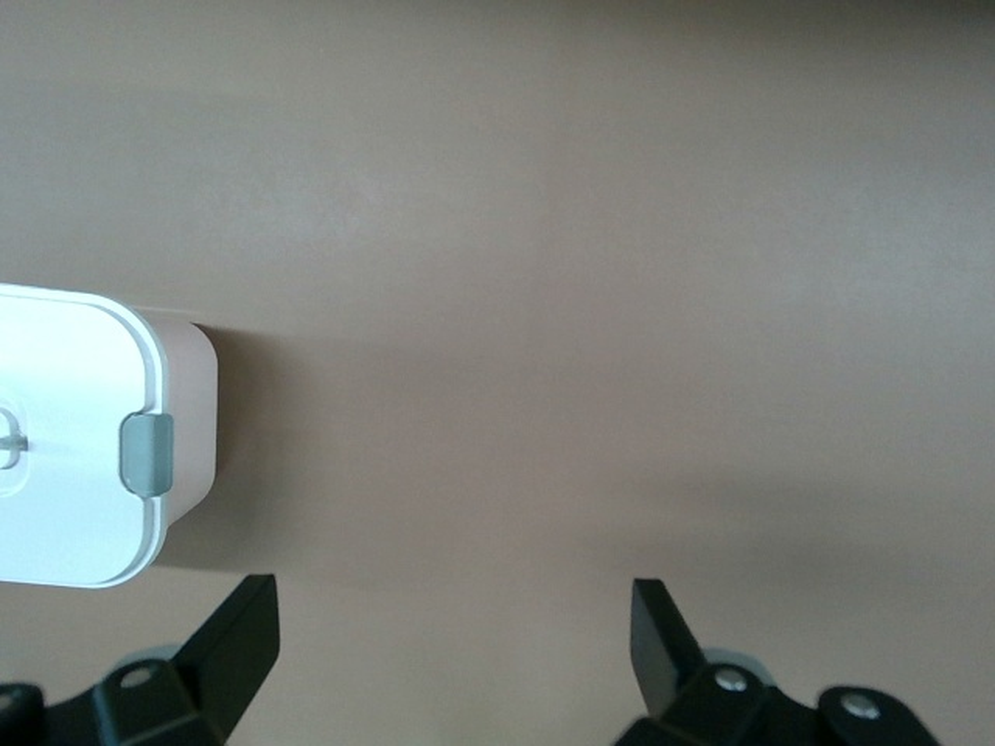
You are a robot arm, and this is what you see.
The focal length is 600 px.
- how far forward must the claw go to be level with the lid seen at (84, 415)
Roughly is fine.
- About 0.30 m.
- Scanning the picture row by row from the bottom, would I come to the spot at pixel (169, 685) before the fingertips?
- Yes.
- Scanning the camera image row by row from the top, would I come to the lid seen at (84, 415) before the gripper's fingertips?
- Yes.
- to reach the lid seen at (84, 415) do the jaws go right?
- No.
